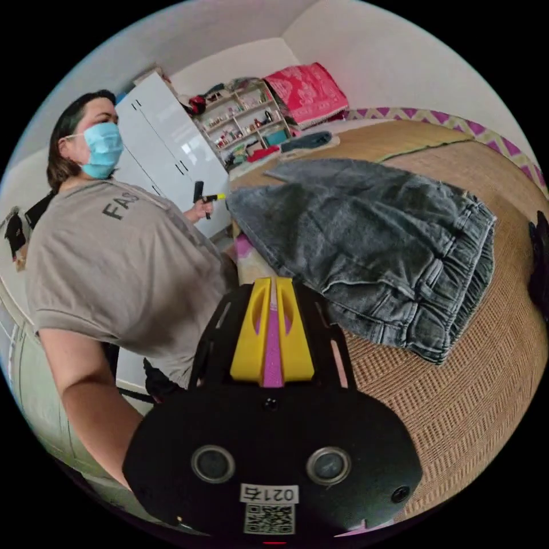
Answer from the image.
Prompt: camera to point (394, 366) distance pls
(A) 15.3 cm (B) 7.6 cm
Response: (A)

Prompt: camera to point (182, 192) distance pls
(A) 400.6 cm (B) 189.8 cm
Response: (B)

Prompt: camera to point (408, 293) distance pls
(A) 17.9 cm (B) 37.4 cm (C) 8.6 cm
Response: (A)

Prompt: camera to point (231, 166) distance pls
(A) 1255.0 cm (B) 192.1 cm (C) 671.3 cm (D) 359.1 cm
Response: (B)

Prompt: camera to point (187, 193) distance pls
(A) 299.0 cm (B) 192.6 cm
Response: (B)

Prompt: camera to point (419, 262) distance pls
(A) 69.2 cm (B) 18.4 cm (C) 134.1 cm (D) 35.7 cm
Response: (B)

